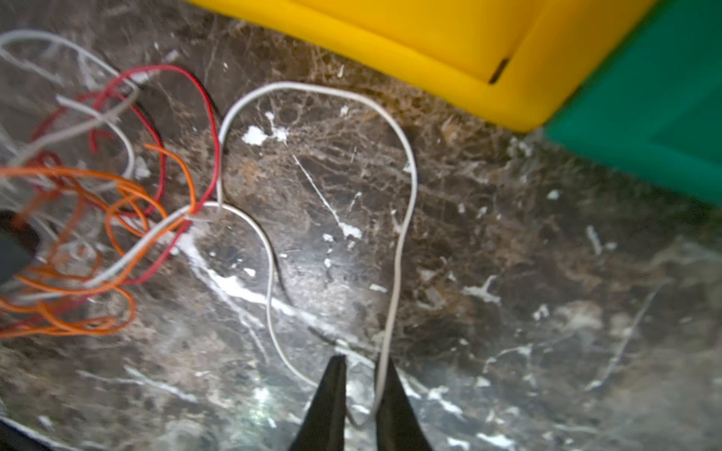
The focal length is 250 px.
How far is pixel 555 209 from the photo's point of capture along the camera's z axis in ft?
0.299

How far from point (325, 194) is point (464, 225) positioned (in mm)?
57

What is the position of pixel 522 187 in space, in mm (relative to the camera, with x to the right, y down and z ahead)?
(60, -12, 92)

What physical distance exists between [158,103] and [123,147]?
2.9 centimetres

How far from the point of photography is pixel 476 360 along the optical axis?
0.104 meters

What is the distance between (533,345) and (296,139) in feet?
0.402

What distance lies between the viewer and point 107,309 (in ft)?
0.459

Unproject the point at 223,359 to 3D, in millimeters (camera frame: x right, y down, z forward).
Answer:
(-69, 65, 129)

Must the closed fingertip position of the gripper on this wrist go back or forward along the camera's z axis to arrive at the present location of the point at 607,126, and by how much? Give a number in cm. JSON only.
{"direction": "back", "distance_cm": 4.1}

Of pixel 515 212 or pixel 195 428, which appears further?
pixel 195 428

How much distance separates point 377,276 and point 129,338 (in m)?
0.144

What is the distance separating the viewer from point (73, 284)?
0.142 metres

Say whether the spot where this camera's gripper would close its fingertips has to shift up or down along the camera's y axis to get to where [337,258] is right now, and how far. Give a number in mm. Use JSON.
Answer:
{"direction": "up", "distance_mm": 37}

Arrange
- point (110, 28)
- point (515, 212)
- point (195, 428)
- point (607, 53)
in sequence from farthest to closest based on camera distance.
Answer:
point (195, 428) > point (110, 28) > point (515, 212) > point (607, 53)

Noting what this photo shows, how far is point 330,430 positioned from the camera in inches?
2.48

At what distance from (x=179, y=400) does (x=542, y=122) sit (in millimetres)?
199

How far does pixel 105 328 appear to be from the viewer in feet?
0.466

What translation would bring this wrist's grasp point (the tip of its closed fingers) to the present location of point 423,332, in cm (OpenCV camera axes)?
(2.7, -0.8, 1.2)

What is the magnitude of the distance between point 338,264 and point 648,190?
4.44 inches

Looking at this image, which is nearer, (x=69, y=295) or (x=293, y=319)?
(x=293, y=319)

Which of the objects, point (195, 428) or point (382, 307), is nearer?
point (382, 307)

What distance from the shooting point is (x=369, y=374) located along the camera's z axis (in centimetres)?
11.4

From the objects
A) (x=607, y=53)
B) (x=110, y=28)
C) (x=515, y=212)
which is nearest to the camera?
(x=607, y=53)

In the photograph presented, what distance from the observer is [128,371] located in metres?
0.144

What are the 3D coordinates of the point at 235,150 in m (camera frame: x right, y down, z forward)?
(-0.055, -0.030, 0.112)

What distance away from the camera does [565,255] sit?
0.304 ft

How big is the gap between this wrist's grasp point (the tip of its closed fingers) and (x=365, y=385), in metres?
0.028
